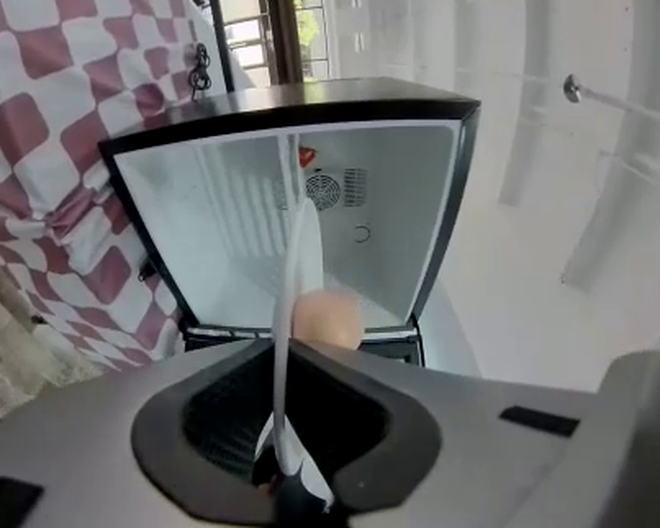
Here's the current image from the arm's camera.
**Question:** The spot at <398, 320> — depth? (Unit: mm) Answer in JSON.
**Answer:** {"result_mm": 482}

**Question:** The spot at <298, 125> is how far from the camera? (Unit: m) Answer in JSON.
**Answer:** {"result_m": 0.220}

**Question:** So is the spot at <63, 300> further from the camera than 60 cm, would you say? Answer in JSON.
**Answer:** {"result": false}

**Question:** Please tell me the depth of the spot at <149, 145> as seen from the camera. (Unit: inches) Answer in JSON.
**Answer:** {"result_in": 8.3}

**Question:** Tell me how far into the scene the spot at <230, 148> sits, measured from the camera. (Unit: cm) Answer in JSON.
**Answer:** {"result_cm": 41.3}

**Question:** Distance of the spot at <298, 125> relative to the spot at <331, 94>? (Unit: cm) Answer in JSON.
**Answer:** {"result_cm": 7.2}

